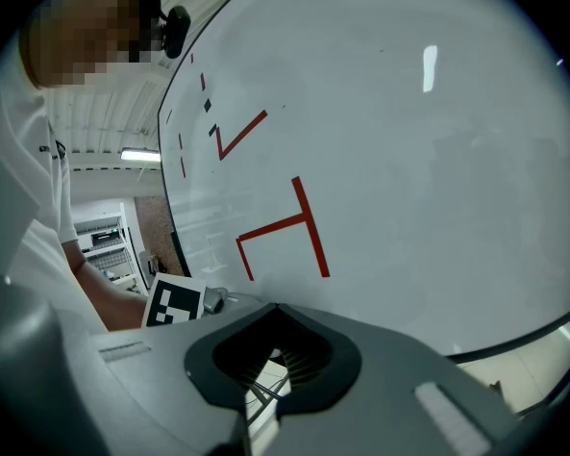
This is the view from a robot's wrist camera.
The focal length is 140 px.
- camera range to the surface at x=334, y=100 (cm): 11.7
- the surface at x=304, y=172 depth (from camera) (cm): 15.4
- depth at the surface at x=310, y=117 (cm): 13.4
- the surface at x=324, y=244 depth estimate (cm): 16.0
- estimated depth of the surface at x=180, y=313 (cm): 12.0
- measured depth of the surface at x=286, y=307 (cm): 9.7
